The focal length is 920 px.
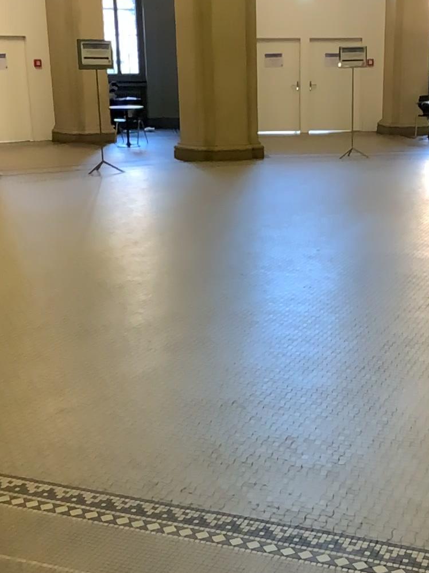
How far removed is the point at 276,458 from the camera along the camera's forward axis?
11.9 ft

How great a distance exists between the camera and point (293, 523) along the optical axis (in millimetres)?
3130

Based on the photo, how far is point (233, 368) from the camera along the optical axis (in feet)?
15.3

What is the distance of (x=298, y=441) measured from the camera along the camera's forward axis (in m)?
3.79

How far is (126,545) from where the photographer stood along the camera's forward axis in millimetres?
3049

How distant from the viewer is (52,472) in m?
3.61

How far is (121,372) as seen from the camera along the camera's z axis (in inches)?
184
